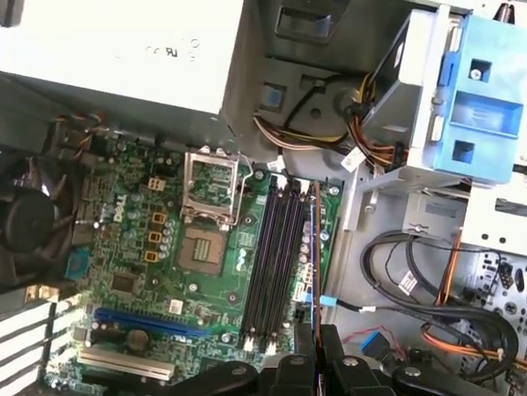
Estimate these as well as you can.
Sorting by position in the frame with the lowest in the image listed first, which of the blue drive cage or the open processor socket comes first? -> the open processor socket
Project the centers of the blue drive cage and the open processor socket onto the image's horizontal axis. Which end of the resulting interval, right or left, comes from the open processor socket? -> left
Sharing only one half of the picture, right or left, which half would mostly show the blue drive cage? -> right
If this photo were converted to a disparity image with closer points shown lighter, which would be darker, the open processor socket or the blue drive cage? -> the open processor socket
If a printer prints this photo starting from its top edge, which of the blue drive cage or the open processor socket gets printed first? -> the blue drive cage
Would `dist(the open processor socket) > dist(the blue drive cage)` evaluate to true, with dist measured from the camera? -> yes
